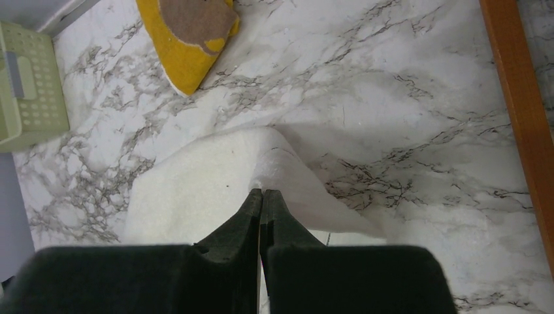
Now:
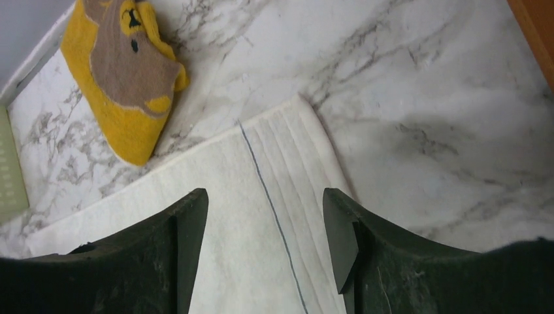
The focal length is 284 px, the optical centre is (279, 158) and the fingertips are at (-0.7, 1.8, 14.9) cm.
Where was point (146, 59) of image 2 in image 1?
[213, 6]
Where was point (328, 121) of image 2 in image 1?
[346, 69]
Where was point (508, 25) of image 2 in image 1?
[477, 13]
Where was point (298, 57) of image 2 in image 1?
[331, 19]
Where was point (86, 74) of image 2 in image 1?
[155, 13]
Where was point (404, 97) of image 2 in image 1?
[403, 56]
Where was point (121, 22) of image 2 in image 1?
out of view
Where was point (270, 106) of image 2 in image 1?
[304, 55]
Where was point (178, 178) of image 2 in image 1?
[222, 109]
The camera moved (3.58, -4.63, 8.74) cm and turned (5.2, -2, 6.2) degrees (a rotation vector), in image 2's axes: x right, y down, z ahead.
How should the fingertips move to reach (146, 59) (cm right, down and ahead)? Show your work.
Match in image 1: (213, 6)
Lens distortion: small
Corrected for the turn = (213, 6) rotated by (-5.2, 2, -6.2) degrees = (212, 46)
Disparity in x = 212 - 146 = 66 px
Pixels from centre = 212 - 279 = -67 px
Depth = (focal length · move right - pixels from centre · move ahead) / disparity = (284 · 3.58 - (-67) · 8.74) / 66 = (1016.72 - (-585.58)) / 66 = 1602.3 / 66 = 24.3 cm
Right of the camera = (x - centre x) · depth / focal length = (146 - 279) · 24.3 / 284 = -11.4 cm
Down from the camera = (y - centre y) · depth / focal length = (59 - 158) · 24.3 / 284 = -8.5 cm
Offset = (right, down, depth) - fingertips = (-11.4, -8.5, 24.3) - (-0.7, 1.8, 14.9) = (-10.7, -10.3, 9.4) cm
Between the fingers? no
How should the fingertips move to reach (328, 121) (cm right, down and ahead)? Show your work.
Match in image 1: (346, 69)
Lens distortion: small
Corrected for the turn = (346, 69) rotated by (-5.2, 2, -6.2) degrees = (346, 89)
Disparity in y = 89 - 121 = -32 px
Pixels from centre = 89 - 158 = -69 px
Depth = (focal length · move down - pixels from centre · move ahead) / disparity = (284 · (-4.63) - (-69) · 8.74) / (-32) = (-1314.92 - (-603.06)) / (-32) = -711.86 / (-32) = 22.2 cm
Right of the camera = (x - centre x) · depth / focal length = (328 - 279) · 22.2 / 284 = 3.8 cm
Down from the camera = (y - centre y) · depth / focal length = (121 - 158) · 22.2 / 284 = -2.9 cm
Offset = (right, down, depth) - fingertips = (3.8, -2.9, 22.2) - (-0.7, 1.8, 14.9) = (4.5, -4.7, 7.3) cm
Between the fingers? no
